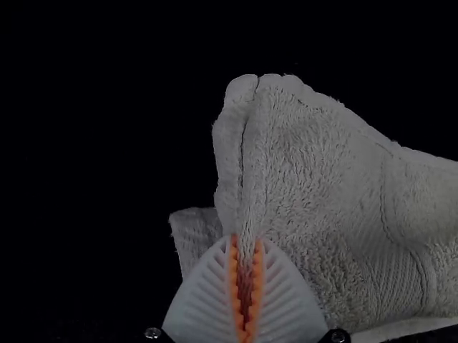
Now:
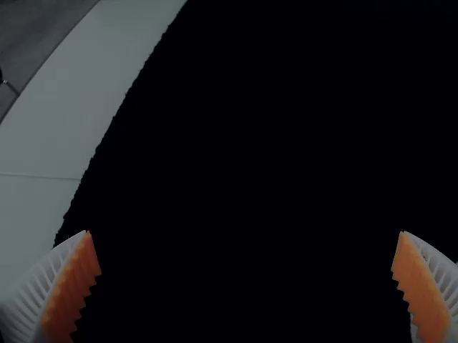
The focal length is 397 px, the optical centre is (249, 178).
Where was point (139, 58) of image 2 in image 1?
out of view
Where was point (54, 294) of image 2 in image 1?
on the gripper
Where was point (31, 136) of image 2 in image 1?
out of view
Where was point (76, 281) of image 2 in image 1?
on the gripper
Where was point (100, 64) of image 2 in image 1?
out of view
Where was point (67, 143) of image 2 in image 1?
out of view
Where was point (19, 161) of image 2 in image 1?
out of view
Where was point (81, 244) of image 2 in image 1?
on the gripper
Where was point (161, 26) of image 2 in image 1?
out of view
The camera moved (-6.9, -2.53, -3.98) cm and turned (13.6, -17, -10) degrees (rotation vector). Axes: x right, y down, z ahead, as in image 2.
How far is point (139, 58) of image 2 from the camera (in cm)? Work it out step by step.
Match in image 1: out of view, so can't triangulate
Depth by eye ~ 45.8 cm
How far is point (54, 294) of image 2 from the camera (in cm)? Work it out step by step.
Match in image 1: it moves with the camera, so can't triangulate
Depth by eye ~ 9.2 cm
